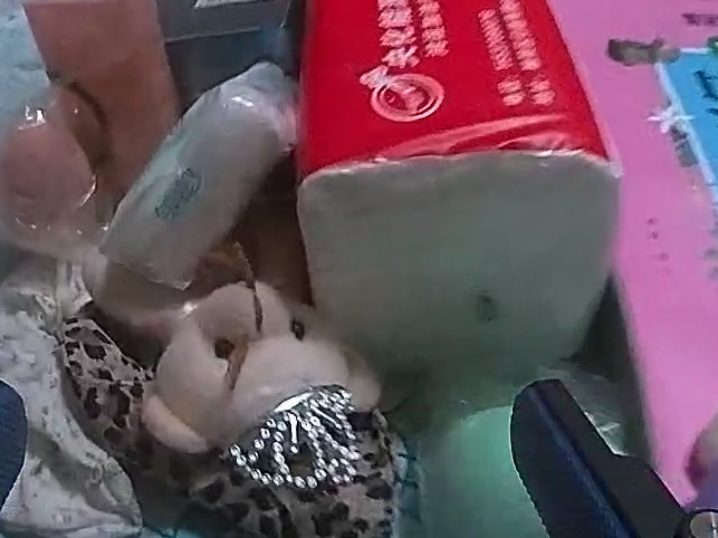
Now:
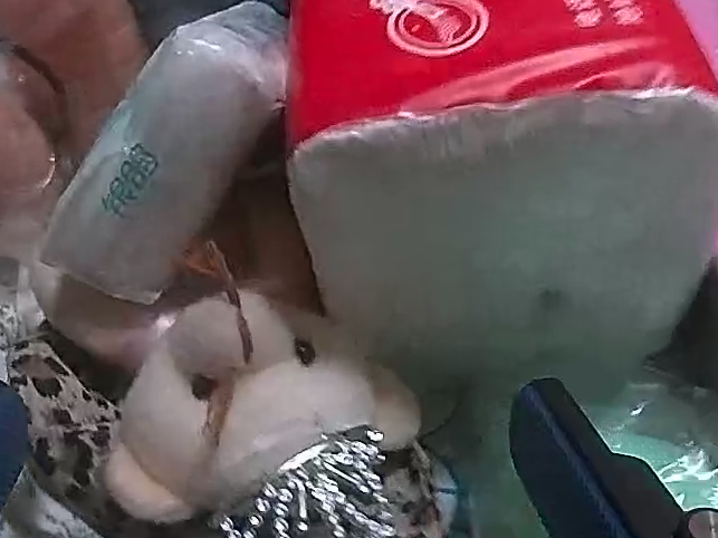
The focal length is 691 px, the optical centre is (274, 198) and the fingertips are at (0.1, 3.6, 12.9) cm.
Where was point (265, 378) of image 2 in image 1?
[270, 344]
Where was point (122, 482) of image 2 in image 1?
[156, 417]
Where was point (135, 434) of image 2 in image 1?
[169, 382]
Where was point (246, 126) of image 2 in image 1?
[265, 162]
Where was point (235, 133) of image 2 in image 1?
[257, 166]
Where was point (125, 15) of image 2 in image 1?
[162, 63]
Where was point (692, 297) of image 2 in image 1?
[595, 309]
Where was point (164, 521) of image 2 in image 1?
[187, 450]
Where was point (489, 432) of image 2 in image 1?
[437, 410]
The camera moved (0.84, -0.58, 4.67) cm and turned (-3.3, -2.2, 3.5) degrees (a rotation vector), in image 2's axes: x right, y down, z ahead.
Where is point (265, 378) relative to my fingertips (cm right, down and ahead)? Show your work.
Match in image 1: (270, 344)
Lens distortion: small
Corrected for the turn = (270, 344) rotated by (3.3, 2.2, -3.5) degrees = (304, 302)
Parallax in y = 302 - 378 = -76 px
Pixels from centre = 302 - 198 = 104 px
Depth = (focal length · move down - pixels from centre · move ahead) / parallax = (691 · (-0.58) - 104 · 4.67) / (-76) = (-400.78 - 485.68) / (-76) = -886.46 / (-76) = 11.7 cm
Right of the camera = (x - centre x) · depth / focal length = (265 - 274) · 11.7 / 691 = -0.2 cm
Down from the camera = (y - centre y) · depth / focal length = (378 - 198) · 11.7 / 691 = 3.0 cm
From the fingertips = (right, down, depth) - fingertips = (-0.2, 3.0, 11.7) - (0.1, 3.6, 12.9) = (-0.3, -0.6, -1.2) cm
If I closed now, would that point be between the fingertips? yes
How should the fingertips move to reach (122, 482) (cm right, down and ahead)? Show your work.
Match in image 1: (156, 417)
Lens distortion: too large to triangulate
Depth by eye ≈ 11.7 cm
Right of the camera ≈ -2.8 cm
Down from the camera ≈ 5.2 cm
From the fingertips = (right, down, depth) - fingertips = (-2.8, 5.2, 11.7) - (0.1, 3.6, 12.9) = (-2.9, 1.6, -1.2) cm
If I closed now, would that point be between the fingertips? maybe
